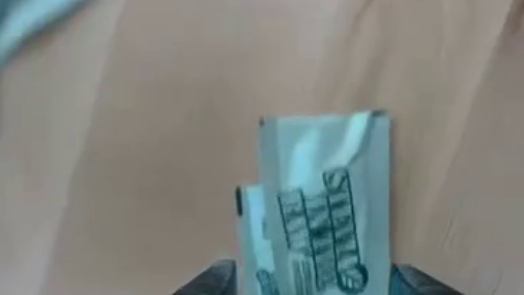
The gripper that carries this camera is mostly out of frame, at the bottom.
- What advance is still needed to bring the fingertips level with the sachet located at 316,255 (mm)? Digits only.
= 15
